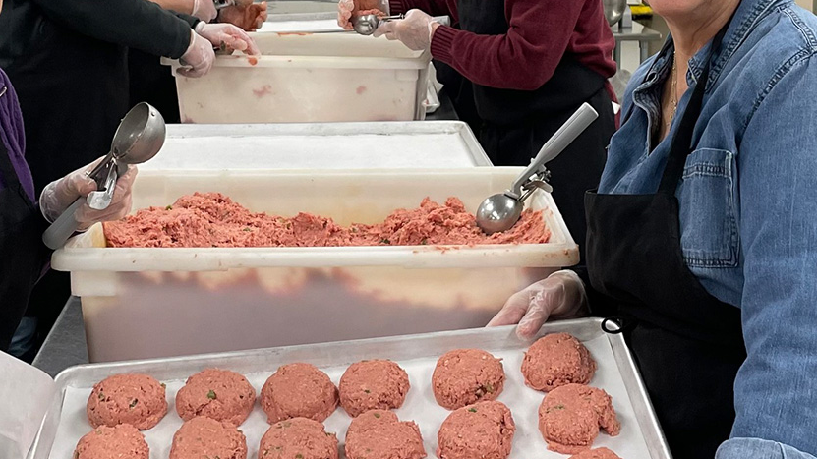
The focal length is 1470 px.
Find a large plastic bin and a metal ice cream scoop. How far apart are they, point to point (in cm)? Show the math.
Large plastic bin: at (300, 276), depth: about 211.7 cm
Metal ice cream scoop: at (113, 166), depth: about 213.2 cm
Gap in the image plane: about 31.3 cm
Depth gap = 213.2 - 211.7 = 1.5 cm
Straight-line distance = sqrt(gap in the image plane^2 + depth gap^2) = sqrt(31.3^2 + 1.5^2) = 31.3 cm
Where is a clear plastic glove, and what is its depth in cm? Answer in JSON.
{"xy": [542, 303], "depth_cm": 208.2}
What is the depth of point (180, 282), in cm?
211.5
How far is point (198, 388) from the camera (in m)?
2.001
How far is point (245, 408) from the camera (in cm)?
199.4
